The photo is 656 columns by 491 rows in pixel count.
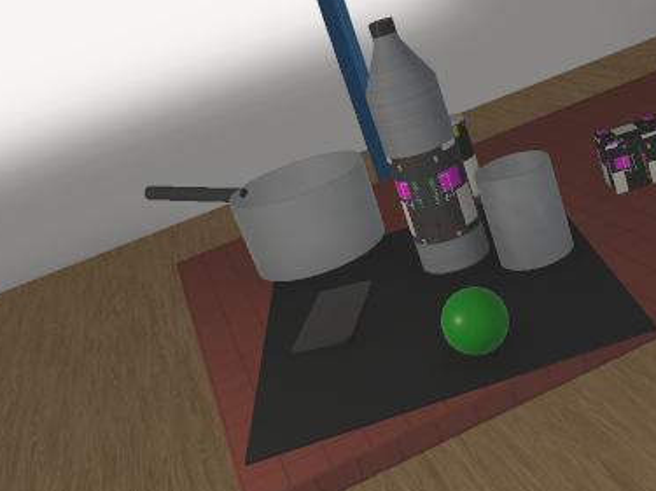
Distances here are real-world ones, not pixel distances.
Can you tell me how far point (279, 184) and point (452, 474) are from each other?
3.861 feet

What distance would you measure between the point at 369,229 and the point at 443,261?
199mm

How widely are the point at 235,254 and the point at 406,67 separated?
0.550 meters

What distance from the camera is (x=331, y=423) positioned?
895 mm

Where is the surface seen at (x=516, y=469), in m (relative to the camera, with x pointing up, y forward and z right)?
(-0.544, 2.244, 0.458)

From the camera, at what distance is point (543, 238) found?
1040 millimetres

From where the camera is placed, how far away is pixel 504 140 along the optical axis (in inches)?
62.44

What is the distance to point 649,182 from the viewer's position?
1.171 m

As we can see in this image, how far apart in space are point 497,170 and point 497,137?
54.0 centimetres

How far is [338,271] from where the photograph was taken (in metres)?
1.264

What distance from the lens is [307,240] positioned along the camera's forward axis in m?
1.264

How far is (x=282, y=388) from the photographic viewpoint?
1.000m

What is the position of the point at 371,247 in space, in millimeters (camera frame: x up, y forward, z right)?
(-3, 1305, 61)

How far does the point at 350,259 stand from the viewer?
4.216ft

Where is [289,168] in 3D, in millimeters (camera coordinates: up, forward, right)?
(118, 1430, -58)

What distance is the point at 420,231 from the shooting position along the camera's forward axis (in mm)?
1125

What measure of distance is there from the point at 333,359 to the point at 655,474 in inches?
51.52
